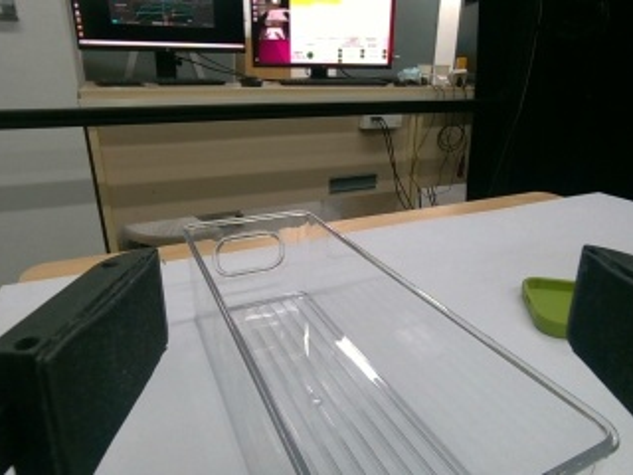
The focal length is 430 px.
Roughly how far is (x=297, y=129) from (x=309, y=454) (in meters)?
1.39

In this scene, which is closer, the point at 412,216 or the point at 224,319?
the point at 224,319

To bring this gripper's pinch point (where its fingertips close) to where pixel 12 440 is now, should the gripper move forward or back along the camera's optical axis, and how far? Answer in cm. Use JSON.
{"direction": "back", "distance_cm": 5.4}

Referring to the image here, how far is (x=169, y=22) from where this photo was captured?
1530mm

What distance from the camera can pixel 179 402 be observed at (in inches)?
9.77

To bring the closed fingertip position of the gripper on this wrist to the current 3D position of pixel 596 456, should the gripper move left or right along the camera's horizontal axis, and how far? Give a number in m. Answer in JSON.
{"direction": "right", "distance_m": 0.077}

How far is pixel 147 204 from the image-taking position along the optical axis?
1.41 meters

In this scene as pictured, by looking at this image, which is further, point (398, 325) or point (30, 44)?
point (30, 44)

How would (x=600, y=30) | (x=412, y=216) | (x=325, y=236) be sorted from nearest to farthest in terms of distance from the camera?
(x=325, y=236) < (x=412, y=216) < (x=600, y=30)

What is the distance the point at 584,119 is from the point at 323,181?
88.1cm

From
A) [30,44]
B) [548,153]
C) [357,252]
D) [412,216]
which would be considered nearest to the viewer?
[357,252]

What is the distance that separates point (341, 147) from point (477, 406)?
4.848ft

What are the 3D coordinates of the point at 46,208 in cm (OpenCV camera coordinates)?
(-79.0, -8.4, 125.4)

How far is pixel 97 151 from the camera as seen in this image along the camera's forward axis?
1285 mm

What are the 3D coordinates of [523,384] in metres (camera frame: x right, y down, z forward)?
(0.081, 0.058, 0.167)

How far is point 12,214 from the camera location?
4.010 ft

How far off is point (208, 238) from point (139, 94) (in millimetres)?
1142

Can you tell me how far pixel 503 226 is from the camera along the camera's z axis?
531mm

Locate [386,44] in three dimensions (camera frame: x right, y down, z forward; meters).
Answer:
(0.296, -0.812, 1.794)

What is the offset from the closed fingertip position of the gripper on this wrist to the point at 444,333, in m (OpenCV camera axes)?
(0.051, 0.040, 0.094)

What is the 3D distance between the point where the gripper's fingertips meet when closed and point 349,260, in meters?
0.17

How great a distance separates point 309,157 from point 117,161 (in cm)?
64.5

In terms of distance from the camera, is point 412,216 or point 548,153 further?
point 548,153

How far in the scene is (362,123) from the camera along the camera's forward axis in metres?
1.60

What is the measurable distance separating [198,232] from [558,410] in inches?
9.41

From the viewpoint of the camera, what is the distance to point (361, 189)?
5.661 ft

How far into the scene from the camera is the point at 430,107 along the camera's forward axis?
1.33 meters
